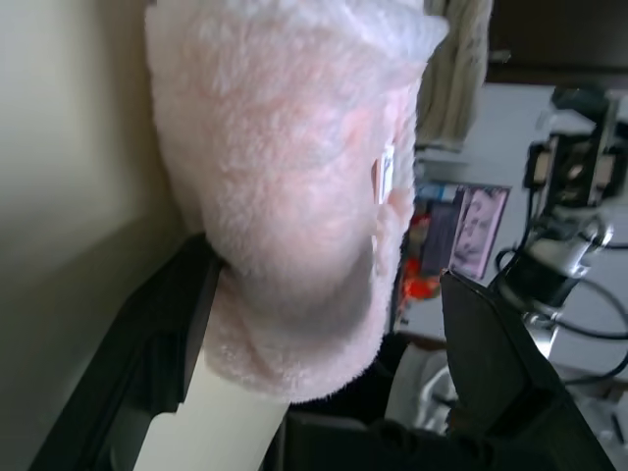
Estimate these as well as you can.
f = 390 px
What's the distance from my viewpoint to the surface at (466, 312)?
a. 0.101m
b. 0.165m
a
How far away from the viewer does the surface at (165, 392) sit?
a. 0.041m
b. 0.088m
b
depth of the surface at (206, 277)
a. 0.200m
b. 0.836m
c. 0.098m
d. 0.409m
c
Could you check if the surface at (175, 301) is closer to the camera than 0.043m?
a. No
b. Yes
a
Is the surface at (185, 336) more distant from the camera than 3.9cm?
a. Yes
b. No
a
